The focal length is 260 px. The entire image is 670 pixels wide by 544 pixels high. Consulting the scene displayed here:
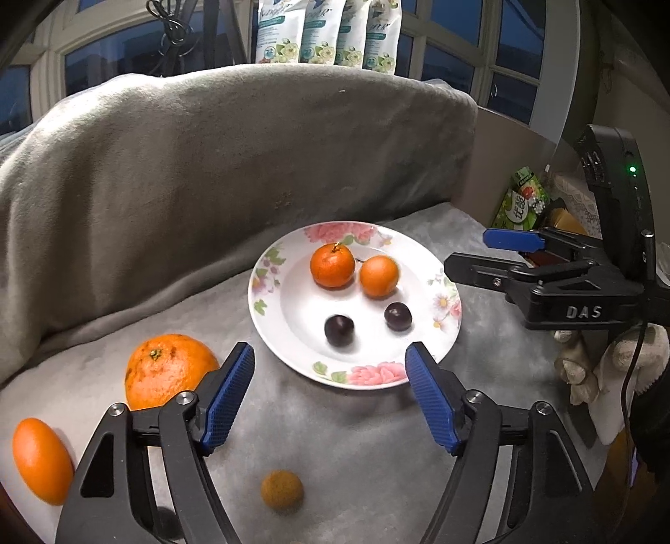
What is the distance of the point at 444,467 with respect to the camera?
12.8 cm

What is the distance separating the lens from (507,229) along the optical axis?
0.185 meters

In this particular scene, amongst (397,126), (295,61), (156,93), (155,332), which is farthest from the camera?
(295,61)

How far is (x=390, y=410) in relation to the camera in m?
0.162

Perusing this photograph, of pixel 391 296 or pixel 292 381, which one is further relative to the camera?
pixel 391 296

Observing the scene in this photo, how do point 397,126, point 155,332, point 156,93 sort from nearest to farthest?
1. point 156,93
2. point 155,332
3. point 397,126

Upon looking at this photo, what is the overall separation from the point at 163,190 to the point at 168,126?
1.90 inches

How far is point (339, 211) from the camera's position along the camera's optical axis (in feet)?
0.931

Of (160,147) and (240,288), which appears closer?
(160,147)

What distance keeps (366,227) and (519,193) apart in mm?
575

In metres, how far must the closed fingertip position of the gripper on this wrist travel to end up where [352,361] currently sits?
0.056

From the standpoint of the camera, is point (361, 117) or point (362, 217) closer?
point (361, 117)

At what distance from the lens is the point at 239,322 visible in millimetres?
207

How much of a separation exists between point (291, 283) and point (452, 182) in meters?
0.311

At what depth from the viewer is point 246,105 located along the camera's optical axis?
154 millimetres

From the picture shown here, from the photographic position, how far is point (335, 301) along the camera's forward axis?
229 mm

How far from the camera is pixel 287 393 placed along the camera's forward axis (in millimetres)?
169

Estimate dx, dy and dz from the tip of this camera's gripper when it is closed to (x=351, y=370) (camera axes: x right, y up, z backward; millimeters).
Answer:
(15, -27, -34)

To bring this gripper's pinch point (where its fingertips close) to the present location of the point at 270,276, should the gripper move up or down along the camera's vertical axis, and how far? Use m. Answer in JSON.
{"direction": "up", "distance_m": 0.036}

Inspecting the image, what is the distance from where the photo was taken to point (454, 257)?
143 mm

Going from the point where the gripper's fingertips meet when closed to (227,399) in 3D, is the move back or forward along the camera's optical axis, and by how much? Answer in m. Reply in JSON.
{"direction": "back", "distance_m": 0.050}

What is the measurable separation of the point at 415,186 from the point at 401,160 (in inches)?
2.22

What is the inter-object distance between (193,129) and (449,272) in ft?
0.647

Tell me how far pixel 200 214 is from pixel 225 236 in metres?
0.040

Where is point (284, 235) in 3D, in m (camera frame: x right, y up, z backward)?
(-0.048, 0.044, -0.266)

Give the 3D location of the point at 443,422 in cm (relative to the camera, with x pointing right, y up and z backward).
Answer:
(3.7, -4.7, -6.8)

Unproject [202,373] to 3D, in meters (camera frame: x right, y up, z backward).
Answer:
(-0.075, -0.056, -0.131)
